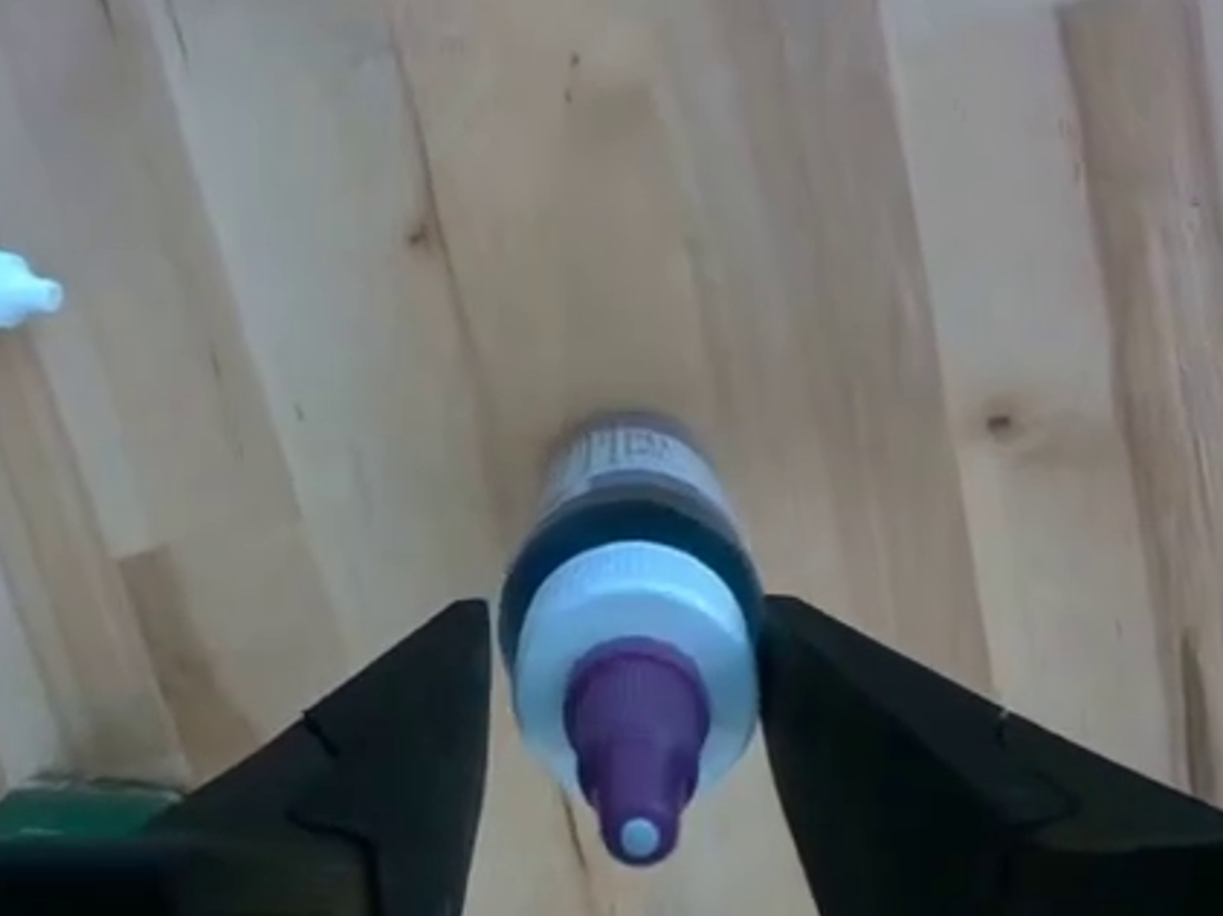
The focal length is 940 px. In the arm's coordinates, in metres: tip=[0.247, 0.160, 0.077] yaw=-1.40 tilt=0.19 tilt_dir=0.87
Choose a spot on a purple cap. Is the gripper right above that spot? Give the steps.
Purple cap: at (633, 694)
Spot straight below the gripper: (645, 651)
Gap right in the picture ≈ 0.000 m
Gap up in the picture ≈ 0.004 m
Picture right, in the arm's axes = (cos(yaw), sin(yaw)) = (cos(-1.40), sin(-1.40)) = (0.170, -0.985)
Picture up, in the arm's axes = (-sin(yaw), cos(yaw)) = (0.985, 0.170)
Move = gap right × picture right + gap up × picture up = 0.000 × (0.170, -0.985) + 0.004 × (0.985, 0.170) = (0.004, 0.001) m
Goal = tip + move = (0.247, 0.160) + (0.004, 0.001) = (0.251, 0.161) m
Distance to move = √(0.004² + 0.001²) = 0.004 m
Lined up (within 0.02 m)? 0.004 < 0.02, so yes
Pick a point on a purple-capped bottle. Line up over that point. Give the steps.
Purple-capped bottle: at (633, 581)
Spot straight below the gripper: (645, 651)
Gap right in the picture ≈ -0.001 m
Gap up in the picture ≈ 0.013 m
Picture right, in the arm's axes = (cos(yaw), sin(yaw)) = (cos(-1.40), sin(-1.40)) = (0.170, -0.985)
Picture up, in the arm's axes = (-sin(yaw), cos(yaw)) = (0.985, 0.170)
Move = gap right × picture right + gap up × picture up = -0.001 × (0.170, -0.985) + 0.013 × (0.985, 0.170) = (0.013, 0.003) m
Goal = tip + move = (0.247, 0.160) + (0.013, 0.003) = (0.260, 0.163) m
Distance to move = √(0.013² + 0.003²) = 0.013 m
Lined up before moving (within 0.02 m)? 0.013 < 0.02, so yes
